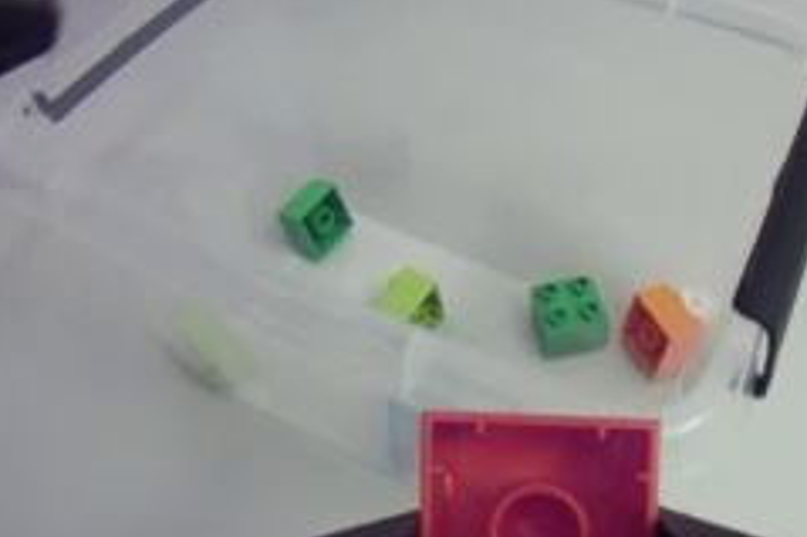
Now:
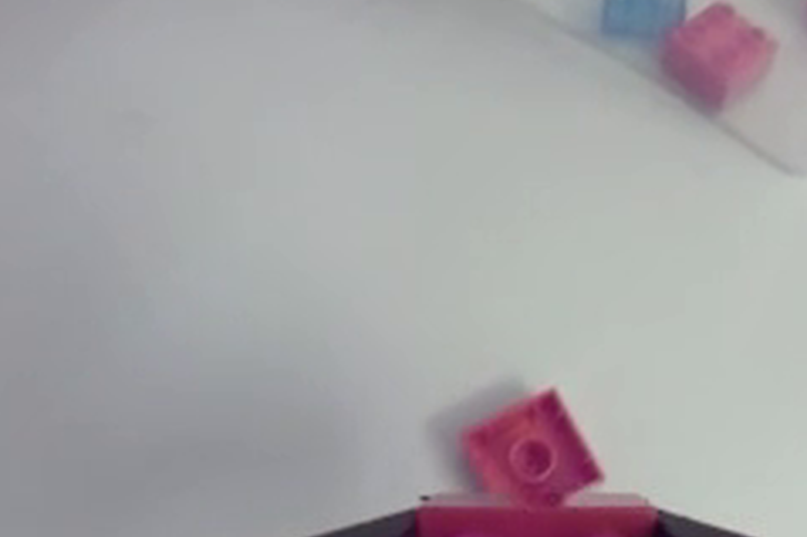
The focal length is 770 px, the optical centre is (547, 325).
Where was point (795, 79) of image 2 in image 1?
hidden
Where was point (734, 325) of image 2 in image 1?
out of view
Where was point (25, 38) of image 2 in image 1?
out of view
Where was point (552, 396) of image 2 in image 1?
out of view
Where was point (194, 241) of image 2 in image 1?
out of view
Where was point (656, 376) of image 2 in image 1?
out of view
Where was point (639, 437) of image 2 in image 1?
out of view
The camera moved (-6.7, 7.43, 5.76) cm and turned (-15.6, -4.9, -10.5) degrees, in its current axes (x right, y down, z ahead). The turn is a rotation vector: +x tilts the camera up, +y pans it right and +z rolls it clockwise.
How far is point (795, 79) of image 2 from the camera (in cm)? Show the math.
In image 1: hidden, so can't triangulate
Estimated depth ≈ 24.1 cm
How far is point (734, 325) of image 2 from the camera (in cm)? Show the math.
In image 1: out of view, so can't triangulate
Estimated depth ≈ 25.6 cm
